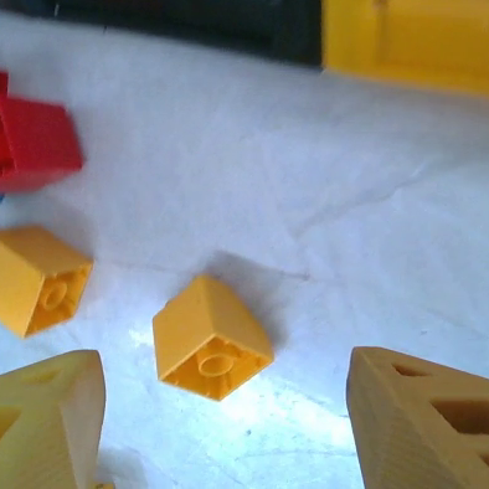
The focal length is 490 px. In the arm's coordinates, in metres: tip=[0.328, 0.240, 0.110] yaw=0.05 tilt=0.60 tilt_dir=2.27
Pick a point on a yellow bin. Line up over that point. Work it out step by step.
Yellow bin: at (471, 31)
Where the gripper would land: (321, 286)
Error right in the image ~ 0.048 m
Error up in the image ~ 0.075 m
Image right, in the arm's axes = (cos(yaw), sin(yaw)) = (cos(0.05), sin(0.05)) = (0.999, 0.050)
Image up, in the arm's axes = (-sin(yaw), cos(yaw)) = (-0.050, 0.999)
Move = error right * image right + error up * image up = 0.048 * (0.999, 0.050) + 0.075 * (-0.050, 0.999) = (0.044, 0.077) m
Goal = tip + move = (0.328, 0.240) + (0.044, 0.077) = (0.372, 0.317) m
Distance to move = sqrt(0.044**2 + 0.077**2) = 0.089 m
Already lined up (within 0.02 m)? 0.089 >= 0.02, so no
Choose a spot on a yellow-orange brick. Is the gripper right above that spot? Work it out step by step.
Yellow-orange brick: at (211, 338)
Where the gripper would land: (321, 286)
Error right in the image ~ -0.032 m
Error up in the image ~ -0.014 m
Image right, in the arm's axes = (cos(yaw), sin(yaw)) = (cos(0.05), sin(0.05)) = (0.999, 0.050)
Image up, in the arm's axes = (-sin(yaw), cos(yaw)) = (-0.050, 0.999)
Move = error right * image right + error up * image up = -0.032 * (0.999, 0.050) + (-0.014) * (-0.050, 0.999) = (-0.031, -0.016) m
Goal = tip + move = (0.328, 0.240) + (-0.031, -0.016) = (0.297, 0.224) m
Distance to move = sqrt((-0.031)**2 + (-0.016)**2) = 0.035 m
Lined up (within 0.02 m)? 0.035 >= 0.02, so no
